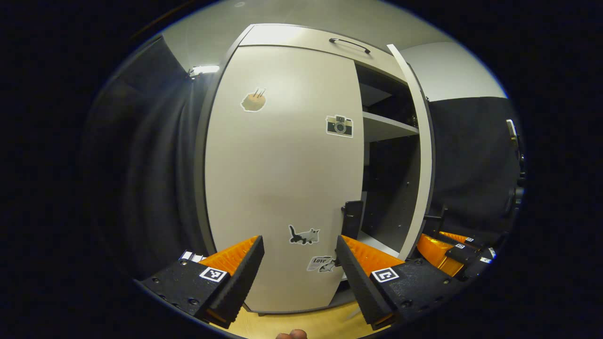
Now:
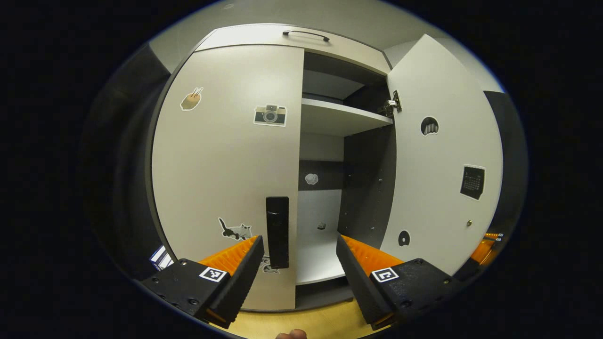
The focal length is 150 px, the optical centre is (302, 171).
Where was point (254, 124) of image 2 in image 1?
[327, 133]
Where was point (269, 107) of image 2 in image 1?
[338, 118]
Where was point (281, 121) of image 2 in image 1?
[349, 133]
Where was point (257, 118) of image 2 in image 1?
[329, 128]
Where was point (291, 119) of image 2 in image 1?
[356, 131]
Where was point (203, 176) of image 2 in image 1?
[274, 184]
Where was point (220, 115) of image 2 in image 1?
[289, 121]
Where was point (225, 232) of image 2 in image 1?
[293, 239]
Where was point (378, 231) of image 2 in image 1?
[402, 229]
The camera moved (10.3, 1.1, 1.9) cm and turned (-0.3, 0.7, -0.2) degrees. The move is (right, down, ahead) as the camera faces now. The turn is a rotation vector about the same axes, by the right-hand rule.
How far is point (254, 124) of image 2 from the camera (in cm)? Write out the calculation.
In image 1: (327, 133)
Lens distortion: too large to triangulate
Depth by eye ≈ 20.3 cm
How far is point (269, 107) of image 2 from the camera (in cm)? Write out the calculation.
In image 1: (338, 118)
Lens distortion: too large to triangulate
Depth by eye ≈ 20.6 cm
